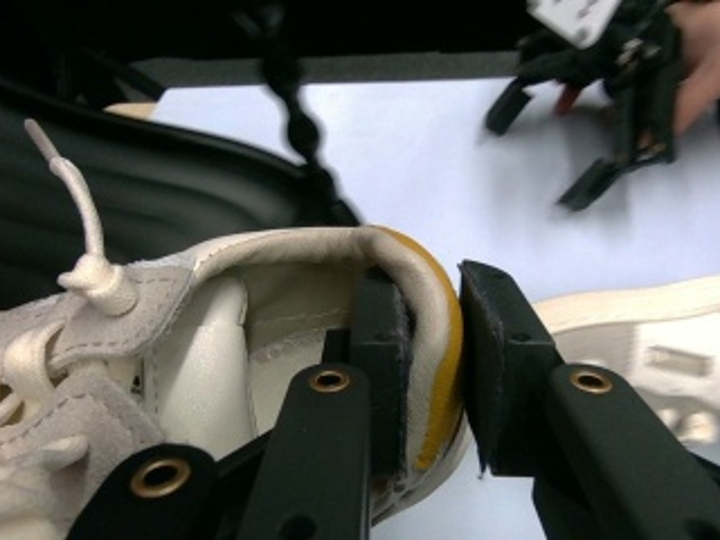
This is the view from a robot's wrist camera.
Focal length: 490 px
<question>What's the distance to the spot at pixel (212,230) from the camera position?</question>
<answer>217 millimeters.</answer>
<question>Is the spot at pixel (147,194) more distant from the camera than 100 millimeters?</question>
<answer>Yes.</answer>
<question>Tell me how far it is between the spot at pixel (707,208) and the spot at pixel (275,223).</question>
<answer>290 millimeters.</answer>
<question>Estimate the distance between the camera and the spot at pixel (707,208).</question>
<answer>317 millimeters.</answer>
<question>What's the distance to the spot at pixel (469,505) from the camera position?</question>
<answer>243 millimeters.</answer>
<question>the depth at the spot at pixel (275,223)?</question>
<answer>229 millimeters.</answer>
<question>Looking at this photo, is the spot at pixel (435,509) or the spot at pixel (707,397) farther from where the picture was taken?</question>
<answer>The spot at pixel (435,509).</answer>
